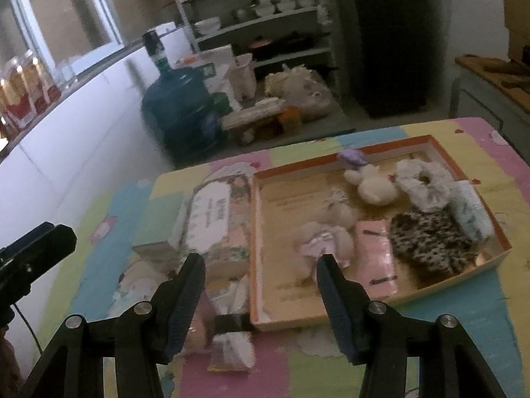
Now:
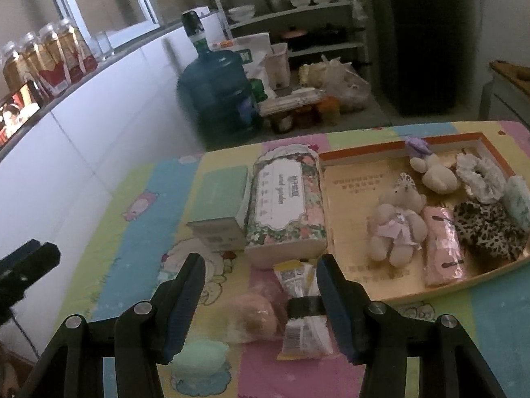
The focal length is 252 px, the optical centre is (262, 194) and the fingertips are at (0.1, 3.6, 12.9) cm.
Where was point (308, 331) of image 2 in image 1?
[230, 346]
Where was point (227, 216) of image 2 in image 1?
[161, 240]
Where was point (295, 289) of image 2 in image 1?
[219, 307]
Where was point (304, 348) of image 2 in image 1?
[228, 361]
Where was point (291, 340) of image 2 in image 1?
[217, 354]
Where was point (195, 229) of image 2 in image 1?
[140, 253]
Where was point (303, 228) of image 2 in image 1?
[223, 251]
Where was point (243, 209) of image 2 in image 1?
[176, 233]
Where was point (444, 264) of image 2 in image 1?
[373, 281]
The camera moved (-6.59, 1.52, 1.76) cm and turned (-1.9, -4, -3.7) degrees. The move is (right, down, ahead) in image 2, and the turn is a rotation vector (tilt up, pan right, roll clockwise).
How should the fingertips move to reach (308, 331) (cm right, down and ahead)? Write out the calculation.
In image 1: (230, 346)
Lens distortion: too large to triangulate
Estimated depth ≈ 19.6 cm
Right of the camera ≈ 4.0 cm
Down from the camera ≈ 12.2 cm
From the fingertips = (right, down, depth) − fingertips = (4.0, 12.2, 19.6) − (0.1, 3.6, 12.9) = (3.9, 8.6, 6.7) cm
Would the fingertips close on that exact spot? no
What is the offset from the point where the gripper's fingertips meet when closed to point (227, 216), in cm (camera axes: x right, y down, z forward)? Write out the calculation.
In image 1: (161, 240)
Lens distortion: too large to triangulate
Estimated depth ≈ 27.0 cm
Right of the camera = (x − centre x) × depth ÷ focal length = (227 − 262) × 27.0 ÷ 252 = -3.8 cm
Down from the camera = (y − centre y) × depth ÷ focal length = (216 − 194) × 27.0 ÷ 252 = 2.4 cm
From the fingertips = (right, down, depth) − fingertips = (-3.8, 2.4, 27.0) − (0.1, 3.6, 12.9) = (-3.9, -1.2, 14.1) cm
Would the fingertips close on that exact spot? no
